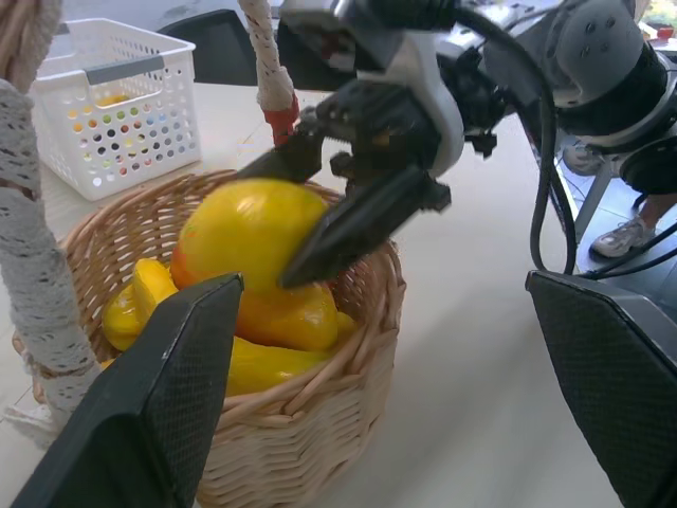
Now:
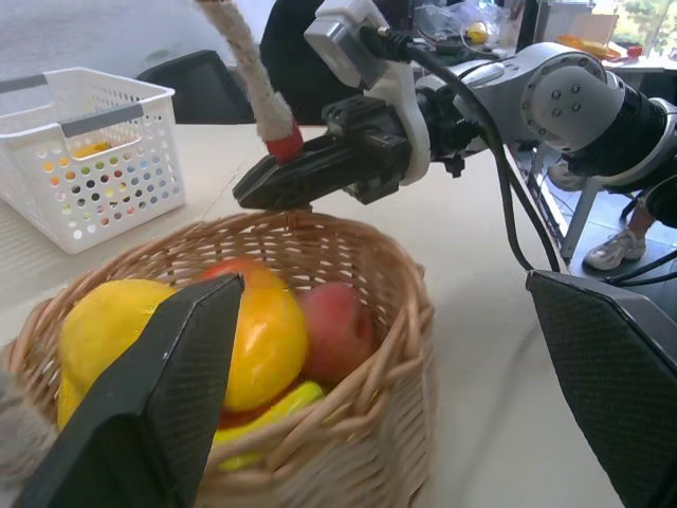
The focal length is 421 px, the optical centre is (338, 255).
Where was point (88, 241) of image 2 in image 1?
[107, 189]
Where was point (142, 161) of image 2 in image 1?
[161, 114]
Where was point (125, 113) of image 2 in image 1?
[146, 64]
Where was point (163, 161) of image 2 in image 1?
[181, 115]
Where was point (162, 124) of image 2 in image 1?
[181, 78]
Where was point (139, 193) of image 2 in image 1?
[156, 145]
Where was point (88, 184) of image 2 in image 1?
[108, 133]
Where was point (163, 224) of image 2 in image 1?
hidden
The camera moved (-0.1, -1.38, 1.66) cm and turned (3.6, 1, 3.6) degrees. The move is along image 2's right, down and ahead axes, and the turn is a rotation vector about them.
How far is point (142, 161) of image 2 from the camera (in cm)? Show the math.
Same point in image 1: (161, 114)
Lens distortion: small
Corrected for the turn = (161, 114) rotated by (-3.6, -1, -3.6) degrees = (148, 153)
Shift in y = 153 - 161 = -8 px, too small to triangulate
Depth by eye ≈ 45.9 cm
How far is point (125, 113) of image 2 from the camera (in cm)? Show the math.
Same point in image 1: (146, 64)
Lens distortion: small
Corrected for the turn = (146, 64) rotated by (-3.6, -1, -3.6) degrees = (131, 106)
Shift in y = 106 - 113 = -7 px, too small to triangulate
Depth by eye ≈ 42.1 cm
